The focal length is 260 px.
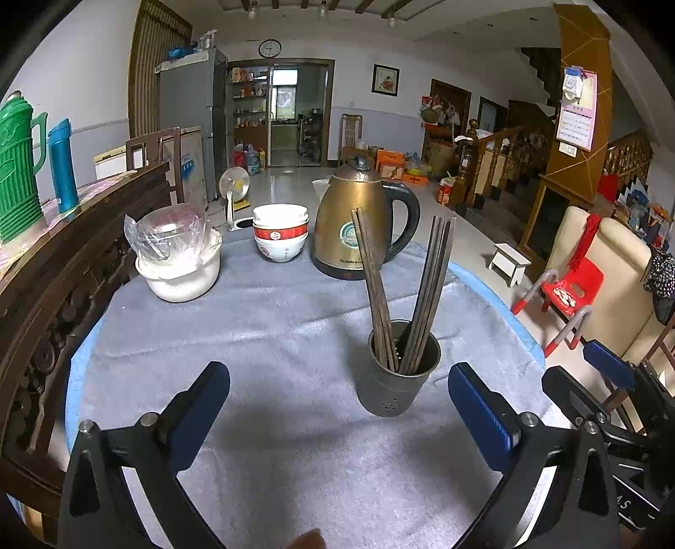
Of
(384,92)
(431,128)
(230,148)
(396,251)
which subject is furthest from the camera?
(431,128)

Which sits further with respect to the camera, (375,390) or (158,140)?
(158,140)

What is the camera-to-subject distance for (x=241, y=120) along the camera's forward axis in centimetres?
351.5

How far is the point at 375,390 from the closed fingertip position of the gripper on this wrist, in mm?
166

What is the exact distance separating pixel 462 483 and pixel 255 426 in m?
0.262

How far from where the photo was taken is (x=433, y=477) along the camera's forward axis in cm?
22.8

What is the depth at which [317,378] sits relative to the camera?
338 millimetres

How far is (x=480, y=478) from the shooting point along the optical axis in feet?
0.715

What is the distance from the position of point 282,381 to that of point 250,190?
3.202 meters

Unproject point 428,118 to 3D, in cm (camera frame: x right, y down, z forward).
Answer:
(173.3, -321.0, 388.2)

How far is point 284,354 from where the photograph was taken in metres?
0.366

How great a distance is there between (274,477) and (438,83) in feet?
18.286

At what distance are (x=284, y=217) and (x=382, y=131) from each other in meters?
4.507

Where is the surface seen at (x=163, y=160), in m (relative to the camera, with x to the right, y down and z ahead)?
(-1.034, -0.772, 1.149)

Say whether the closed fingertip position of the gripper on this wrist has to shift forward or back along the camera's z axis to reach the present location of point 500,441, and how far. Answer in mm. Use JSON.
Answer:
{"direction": "back", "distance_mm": 72}

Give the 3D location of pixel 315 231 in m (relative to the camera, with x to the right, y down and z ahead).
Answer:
(-0.044, -0.119, 0.521)

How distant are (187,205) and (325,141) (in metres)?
4.346

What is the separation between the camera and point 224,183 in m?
2.164

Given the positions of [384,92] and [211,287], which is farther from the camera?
[384,92]

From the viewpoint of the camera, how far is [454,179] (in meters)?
2.866

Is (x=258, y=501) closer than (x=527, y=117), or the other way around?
(x=258, y=501)

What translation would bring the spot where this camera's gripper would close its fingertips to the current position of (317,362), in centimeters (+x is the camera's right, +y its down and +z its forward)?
(-2.8, 6.9, 22.8)

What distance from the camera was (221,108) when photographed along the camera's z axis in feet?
7.312

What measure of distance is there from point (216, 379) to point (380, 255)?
465 millimetres

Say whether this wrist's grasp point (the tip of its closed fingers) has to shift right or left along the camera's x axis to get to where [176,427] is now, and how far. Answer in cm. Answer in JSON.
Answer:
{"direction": "left", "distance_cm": 4.9}

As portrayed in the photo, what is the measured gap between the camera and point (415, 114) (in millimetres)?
3839

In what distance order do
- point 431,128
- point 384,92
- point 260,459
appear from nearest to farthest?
point 260,459
point 384,92
point 431,128
